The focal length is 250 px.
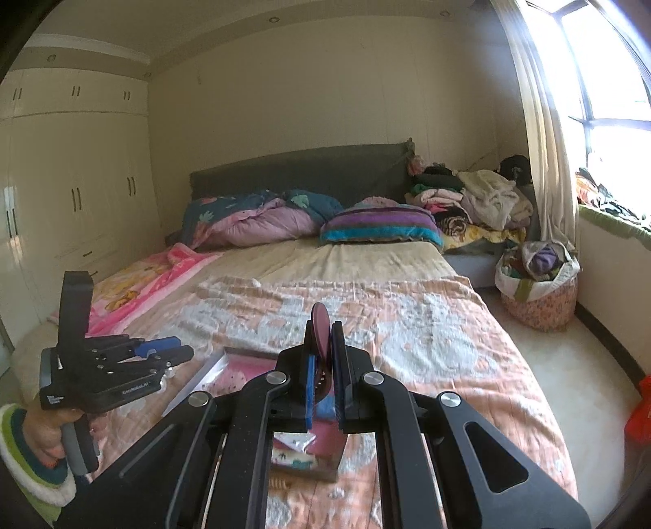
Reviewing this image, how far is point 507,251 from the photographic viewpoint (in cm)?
131.1

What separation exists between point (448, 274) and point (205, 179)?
7.733 ft

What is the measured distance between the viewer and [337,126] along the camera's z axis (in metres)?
2.026

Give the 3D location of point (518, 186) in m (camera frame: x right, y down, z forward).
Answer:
(1.452, -0.598, 1.371)

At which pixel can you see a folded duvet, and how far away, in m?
(284, 219), 1.426 m

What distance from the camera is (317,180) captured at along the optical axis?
80.89 inches

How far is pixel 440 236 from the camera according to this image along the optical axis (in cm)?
123.1

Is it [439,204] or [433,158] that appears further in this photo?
[433,158]

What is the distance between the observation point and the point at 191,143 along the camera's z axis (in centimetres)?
221.5

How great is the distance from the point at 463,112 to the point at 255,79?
204.0 cm

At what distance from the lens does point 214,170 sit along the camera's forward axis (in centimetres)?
221.6

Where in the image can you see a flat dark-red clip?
[320, 327]

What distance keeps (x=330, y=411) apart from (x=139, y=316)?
77.9cm

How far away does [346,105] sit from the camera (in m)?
1.938

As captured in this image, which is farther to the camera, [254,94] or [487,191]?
[254,94]

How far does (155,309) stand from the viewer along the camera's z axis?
75.4cm

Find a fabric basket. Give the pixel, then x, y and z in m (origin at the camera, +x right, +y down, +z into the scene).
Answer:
(537, 284), at (1.146, 0.096, 0.971)

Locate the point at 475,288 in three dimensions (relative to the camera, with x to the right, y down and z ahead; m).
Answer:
(1.038, 0.150, 1.479)

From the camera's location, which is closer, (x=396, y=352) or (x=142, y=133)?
(x=396, y=352)

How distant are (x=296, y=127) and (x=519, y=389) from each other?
7.955ft
